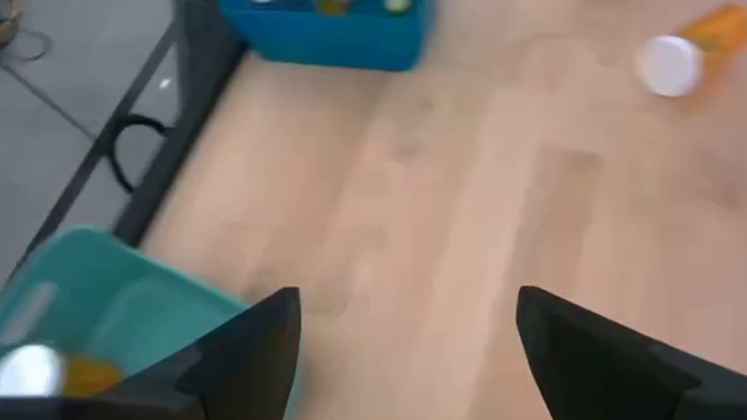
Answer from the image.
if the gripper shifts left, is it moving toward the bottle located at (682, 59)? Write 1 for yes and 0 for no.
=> 0
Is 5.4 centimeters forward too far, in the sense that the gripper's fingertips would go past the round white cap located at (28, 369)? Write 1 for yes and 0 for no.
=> 0
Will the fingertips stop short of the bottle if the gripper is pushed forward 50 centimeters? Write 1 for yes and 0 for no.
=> 0
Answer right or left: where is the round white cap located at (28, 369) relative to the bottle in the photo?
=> left
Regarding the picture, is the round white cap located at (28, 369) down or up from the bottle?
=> down
